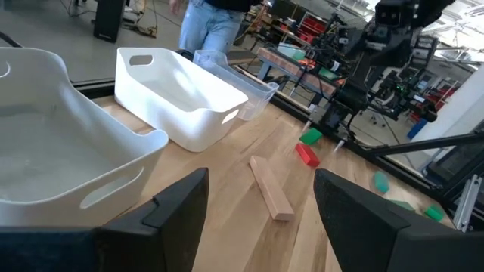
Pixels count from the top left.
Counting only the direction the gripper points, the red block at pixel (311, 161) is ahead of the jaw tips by 36.4 centimetres.
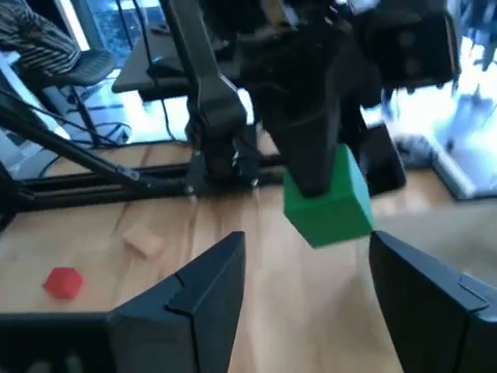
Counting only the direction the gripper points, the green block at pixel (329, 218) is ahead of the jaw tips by 4.8 centimetres.
